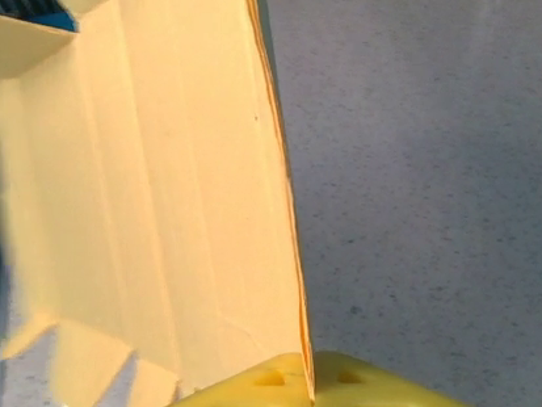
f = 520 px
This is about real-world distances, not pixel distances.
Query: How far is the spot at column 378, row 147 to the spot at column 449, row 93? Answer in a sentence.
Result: In the real scene, the spot at column 378, row 147 and the spot at column 449, row 93 are separated by 4.4 inches, point to point.
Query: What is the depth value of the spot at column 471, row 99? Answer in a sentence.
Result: The spot at column 471, row 99 sits 21.2 inches from the camera.
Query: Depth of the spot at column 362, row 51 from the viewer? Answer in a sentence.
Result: In this image, the depth of the spot at column 362, row 51 is roughly 23.6 inches.
